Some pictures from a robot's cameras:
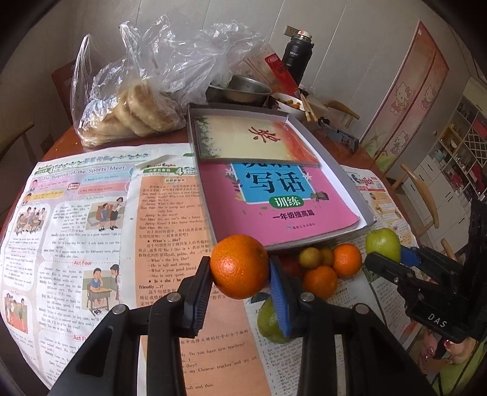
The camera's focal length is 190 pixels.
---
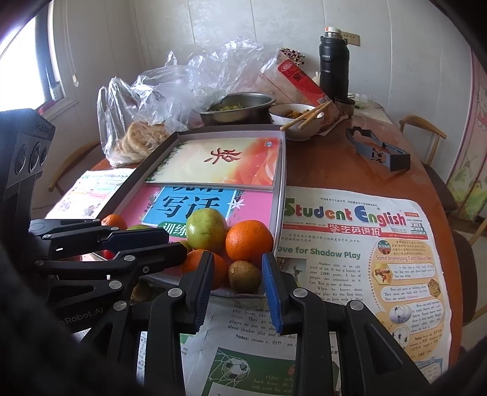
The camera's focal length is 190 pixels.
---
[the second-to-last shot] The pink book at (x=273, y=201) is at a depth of 229 mm.
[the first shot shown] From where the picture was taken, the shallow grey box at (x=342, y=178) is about 270 mm away.
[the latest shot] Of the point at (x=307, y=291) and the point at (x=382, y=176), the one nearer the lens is the point at (x=307, y=291).
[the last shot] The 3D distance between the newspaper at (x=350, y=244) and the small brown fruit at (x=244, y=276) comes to 125 mm.
